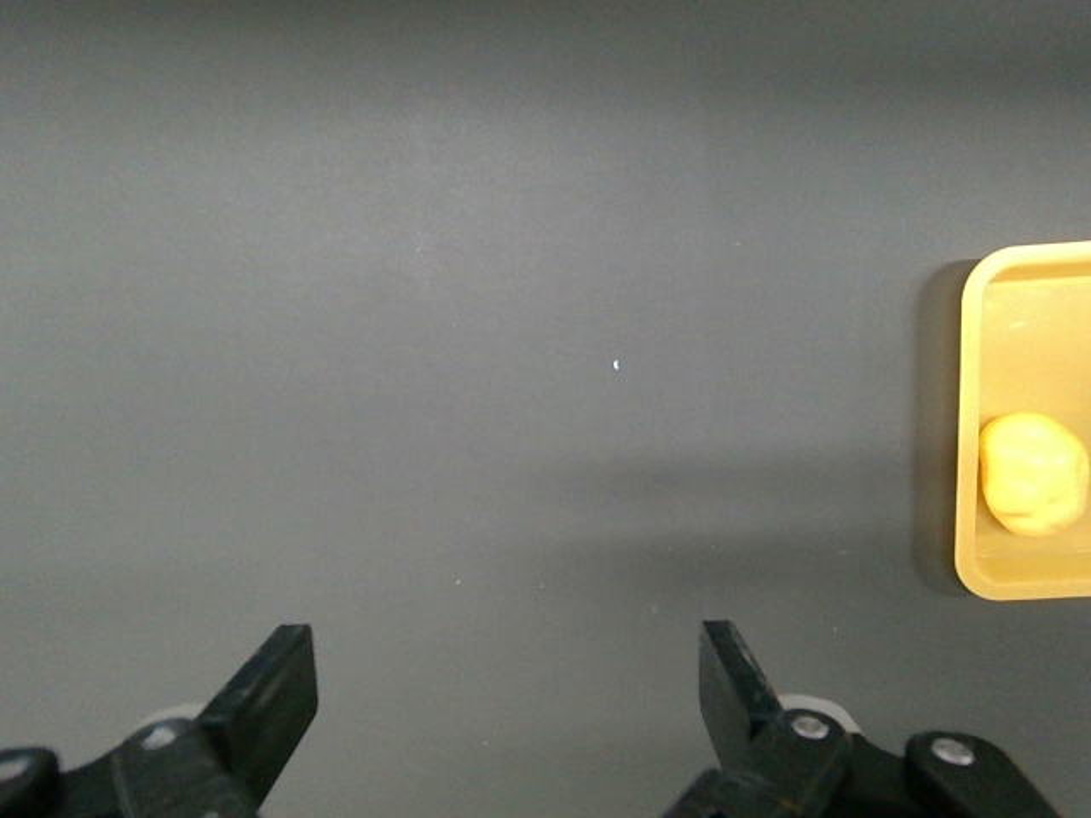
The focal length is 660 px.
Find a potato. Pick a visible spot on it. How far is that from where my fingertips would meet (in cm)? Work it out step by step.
Where the fingertips would meet: at (509, 666), depth ≈ 16.4 cm
Potato: at (1033, 472), depth ≈ 47.2 cm
Forward = object depth − fingertip depth = 47.2 − 16.4 = 30.8 cm
Right of the fingertips ≈ 35.8 cm
Down from the fingertips ≈ -2.1 cm
Total distance = √(forward² + right² + down²) = √(30.8² + 35.8² + (-2.1)²) = 47.3 cm
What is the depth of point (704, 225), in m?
0.491
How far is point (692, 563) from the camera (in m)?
0.529
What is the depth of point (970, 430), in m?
0.484
